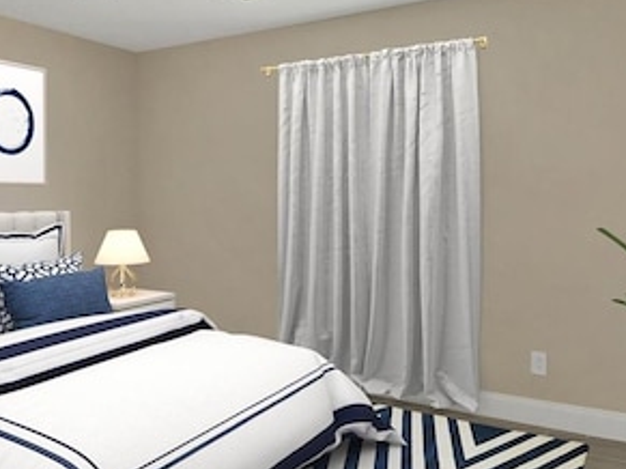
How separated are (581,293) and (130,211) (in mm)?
3523

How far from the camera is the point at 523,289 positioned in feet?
11.8

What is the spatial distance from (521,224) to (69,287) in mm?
2597

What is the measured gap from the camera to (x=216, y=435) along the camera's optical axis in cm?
220

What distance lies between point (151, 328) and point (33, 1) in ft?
7.55

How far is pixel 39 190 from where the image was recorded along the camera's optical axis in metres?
4.44

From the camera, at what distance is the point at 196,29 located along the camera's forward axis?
4.43m

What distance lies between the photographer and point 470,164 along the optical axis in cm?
369

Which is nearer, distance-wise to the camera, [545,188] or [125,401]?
[125,401]

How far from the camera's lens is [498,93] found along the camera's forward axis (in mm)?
3617

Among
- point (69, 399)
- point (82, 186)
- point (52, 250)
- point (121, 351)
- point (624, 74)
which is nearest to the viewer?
point (69, 399)

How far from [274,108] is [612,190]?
2.35 metres

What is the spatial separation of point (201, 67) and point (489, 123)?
2.34 meters

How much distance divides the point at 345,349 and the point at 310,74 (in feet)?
6.28

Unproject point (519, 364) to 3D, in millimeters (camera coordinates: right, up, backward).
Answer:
(1216, -755, -3617)

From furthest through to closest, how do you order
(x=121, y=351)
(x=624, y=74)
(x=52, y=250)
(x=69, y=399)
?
(x=52, y=250) > (x=624, y=74) > (x=121, y=351) > (x=69, y=399)

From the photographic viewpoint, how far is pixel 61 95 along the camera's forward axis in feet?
14.9

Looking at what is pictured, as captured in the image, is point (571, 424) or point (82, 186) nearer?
point (571, 424)

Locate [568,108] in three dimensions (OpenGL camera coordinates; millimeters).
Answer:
(1447, 715, -3395)

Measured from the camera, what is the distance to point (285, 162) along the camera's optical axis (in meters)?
4.36

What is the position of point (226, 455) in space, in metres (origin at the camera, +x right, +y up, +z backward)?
(-0.30, -0.76, -2.19)

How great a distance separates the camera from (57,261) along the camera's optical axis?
12.3ft

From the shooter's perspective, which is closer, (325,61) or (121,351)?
(121,351)
